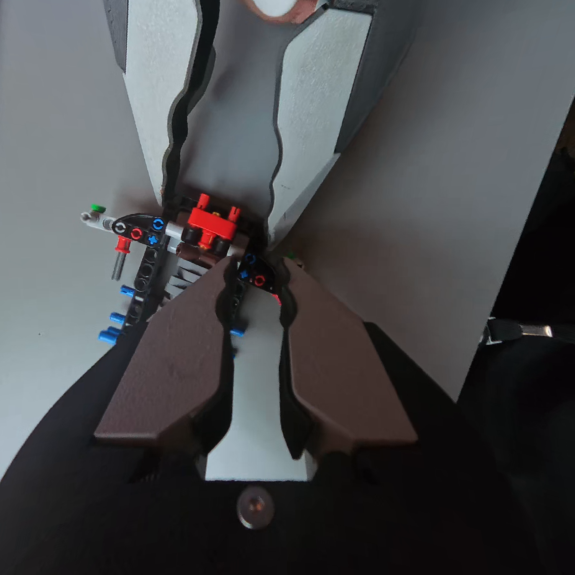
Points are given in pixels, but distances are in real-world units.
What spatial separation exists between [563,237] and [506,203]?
0.11m

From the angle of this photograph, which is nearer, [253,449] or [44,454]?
[44,454]

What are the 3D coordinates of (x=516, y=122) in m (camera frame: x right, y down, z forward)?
(0.126, -0.092, 0.188)

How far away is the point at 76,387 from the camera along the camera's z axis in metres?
0.07

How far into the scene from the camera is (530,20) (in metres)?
0.18

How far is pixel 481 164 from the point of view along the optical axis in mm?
187

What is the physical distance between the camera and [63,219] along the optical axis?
164 mm

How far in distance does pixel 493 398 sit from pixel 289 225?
19.1 centimetres

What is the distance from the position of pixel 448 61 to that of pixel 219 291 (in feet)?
0.61

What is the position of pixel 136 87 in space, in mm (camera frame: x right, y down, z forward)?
(-60, -78, 117)

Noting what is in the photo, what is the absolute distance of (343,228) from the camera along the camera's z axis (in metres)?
0.18

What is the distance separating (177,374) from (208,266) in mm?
85

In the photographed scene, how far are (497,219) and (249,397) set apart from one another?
177mm

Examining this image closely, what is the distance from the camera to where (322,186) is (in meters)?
0.18

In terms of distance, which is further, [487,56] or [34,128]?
[487,56]

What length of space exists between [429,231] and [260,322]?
0.362ft

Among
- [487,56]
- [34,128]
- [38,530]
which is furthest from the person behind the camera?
[487,56]

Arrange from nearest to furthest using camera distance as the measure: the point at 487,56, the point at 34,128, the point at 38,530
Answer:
1. the point at 38,530
2. the point at 34,128
3. the point at 487,56

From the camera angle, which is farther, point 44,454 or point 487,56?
point 487,56

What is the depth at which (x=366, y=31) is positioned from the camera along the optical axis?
9.7cm

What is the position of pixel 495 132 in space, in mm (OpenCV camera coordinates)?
(115, -87, 187)

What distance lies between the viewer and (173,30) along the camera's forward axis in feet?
0.34

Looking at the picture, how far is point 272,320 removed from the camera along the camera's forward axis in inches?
7.08
